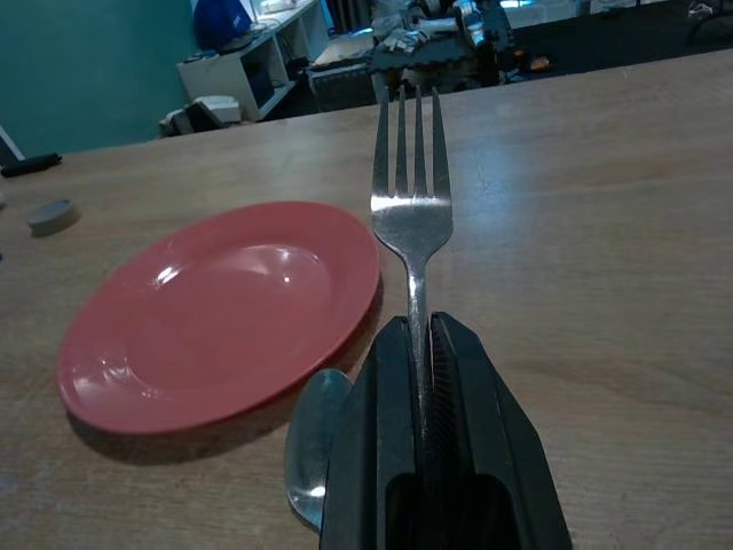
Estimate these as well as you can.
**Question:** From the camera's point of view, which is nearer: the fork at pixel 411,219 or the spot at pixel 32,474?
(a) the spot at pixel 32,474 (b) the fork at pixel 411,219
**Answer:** b

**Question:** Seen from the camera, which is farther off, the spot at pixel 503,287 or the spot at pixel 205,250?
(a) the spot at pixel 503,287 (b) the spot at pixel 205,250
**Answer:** b

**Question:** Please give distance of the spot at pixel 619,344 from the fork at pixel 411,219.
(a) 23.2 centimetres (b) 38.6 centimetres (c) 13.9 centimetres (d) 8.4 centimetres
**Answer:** c

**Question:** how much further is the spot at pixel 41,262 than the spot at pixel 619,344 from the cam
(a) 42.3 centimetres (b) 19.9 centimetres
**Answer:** b

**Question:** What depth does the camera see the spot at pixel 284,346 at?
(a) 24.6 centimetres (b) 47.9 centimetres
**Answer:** a

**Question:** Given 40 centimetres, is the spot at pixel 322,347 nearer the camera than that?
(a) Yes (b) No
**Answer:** a

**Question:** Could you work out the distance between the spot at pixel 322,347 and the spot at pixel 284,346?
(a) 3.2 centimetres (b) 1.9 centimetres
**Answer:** a

